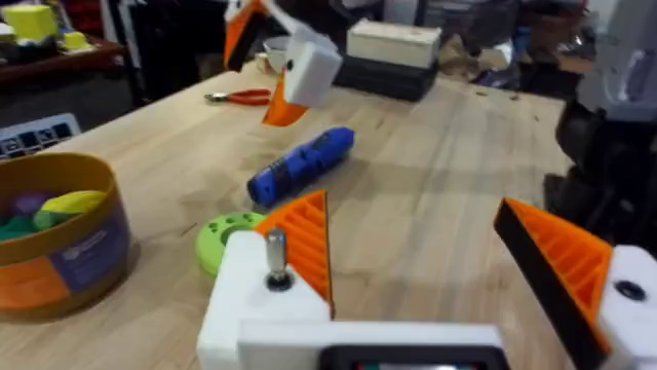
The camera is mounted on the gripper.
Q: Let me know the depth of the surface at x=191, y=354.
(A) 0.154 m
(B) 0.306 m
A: (B) 0.306 m
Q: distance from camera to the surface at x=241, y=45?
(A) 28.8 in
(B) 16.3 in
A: (B) 16.3 in
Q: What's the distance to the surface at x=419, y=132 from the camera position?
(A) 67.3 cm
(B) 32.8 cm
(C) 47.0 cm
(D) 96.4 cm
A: (A) 67.3 cm
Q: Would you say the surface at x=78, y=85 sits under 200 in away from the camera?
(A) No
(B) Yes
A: (B) Yes
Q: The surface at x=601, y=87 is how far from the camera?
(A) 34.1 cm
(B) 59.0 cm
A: (A) 34.1 cm
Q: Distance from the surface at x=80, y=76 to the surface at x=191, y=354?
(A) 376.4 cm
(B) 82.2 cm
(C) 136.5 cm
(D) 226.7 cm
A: (A) 376.4 cm
